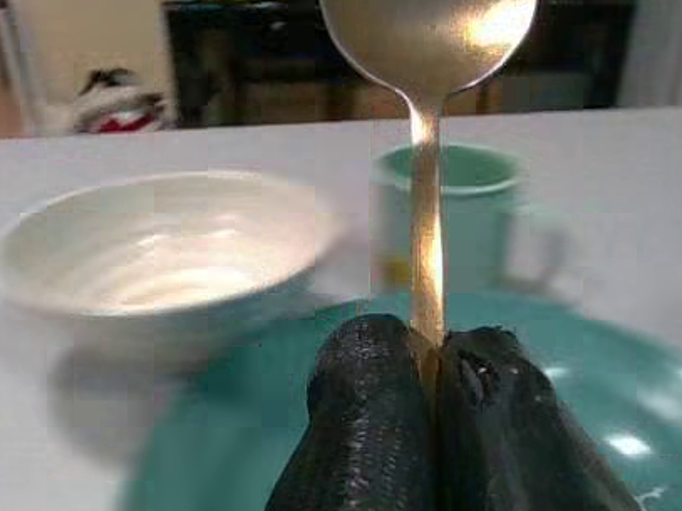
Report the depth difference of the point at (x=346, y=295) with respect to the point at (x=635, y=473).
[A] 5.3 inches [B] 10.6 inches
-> [A] 5.3 inches
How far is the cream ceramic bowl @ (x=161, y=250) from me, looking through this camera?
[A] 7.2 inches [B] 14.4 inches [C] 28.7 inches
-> [B] 14.4 inches
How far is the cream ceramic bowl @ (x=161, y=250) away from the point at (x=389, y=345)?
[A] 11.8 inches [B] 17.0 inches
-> [A] 11.8 inches
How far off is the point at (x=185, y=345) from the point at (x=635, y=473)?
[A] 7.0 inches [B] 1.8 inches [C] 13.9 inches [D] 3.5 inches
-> [A] 7.0 inches
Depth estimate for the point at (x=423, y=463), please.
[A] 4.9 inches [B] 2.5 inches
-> [B] 2.5 inches
